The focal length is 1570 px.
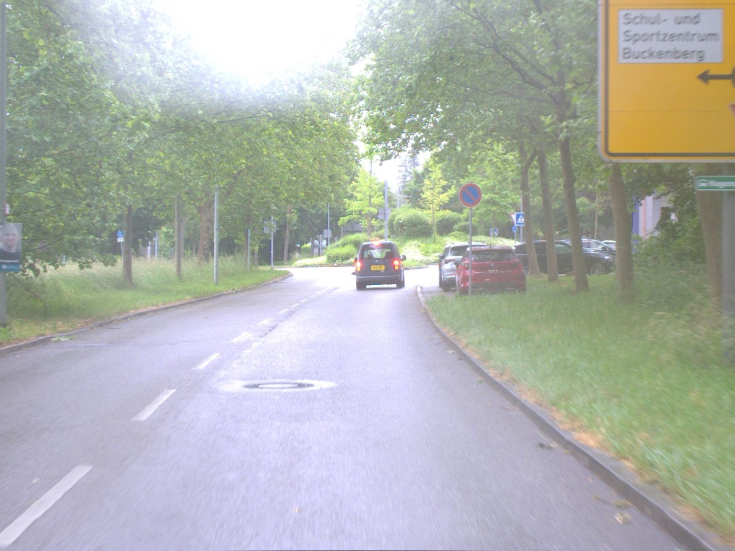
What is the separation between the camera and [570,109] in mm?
15244

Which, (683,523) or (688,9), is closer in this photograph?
(683,523)

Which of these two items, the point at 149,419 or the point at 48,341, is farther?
the point at 48,341

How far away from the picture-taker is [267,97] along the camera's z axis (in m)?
51.2

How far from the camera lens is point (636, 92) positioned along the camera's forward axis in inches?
594

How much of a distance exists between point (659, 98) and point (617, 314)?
10068 millimetres

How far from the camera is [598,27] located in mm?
15229

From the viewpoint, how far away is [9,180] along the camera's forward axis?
30.1 metres

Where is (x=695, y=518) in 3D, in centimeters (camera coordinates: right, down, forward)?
(173, 127, 835)

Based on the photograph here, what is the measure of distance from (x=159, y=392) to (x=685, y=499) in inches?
354

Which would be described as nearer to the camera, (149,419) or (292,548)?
(292,548)

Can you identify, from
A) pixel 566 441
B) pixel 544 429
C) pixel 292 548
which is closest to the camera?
pixel 292 548

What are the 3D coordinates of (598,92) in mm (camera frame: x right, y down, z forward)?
(2236, -1756, 15275)

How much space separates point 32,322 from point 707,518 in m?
23.1

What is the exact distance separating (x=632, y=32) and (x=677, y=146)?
1.17 m

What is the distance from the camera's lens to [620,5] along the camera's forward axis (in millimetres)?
15209

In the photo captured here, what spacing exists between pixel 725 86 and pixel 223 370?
729 cm

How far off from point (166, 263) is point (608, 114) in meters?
51.3

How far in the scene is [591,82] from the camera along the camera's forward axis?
1520 centimetres

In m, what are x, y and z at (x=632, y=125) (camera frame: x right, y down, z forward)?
(2.55, -1.43, 15.13)

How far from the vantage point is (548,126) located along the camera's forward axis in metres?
15.3

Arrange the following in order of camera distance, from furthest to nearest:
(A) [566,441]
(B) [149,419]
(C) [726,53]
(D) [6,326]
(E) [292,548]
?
(D) [6,326] → (C) [726,53] → (B) [149,419] → (A) [566,441] → (E) [292,548]

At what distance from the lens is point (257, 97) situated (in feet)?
168
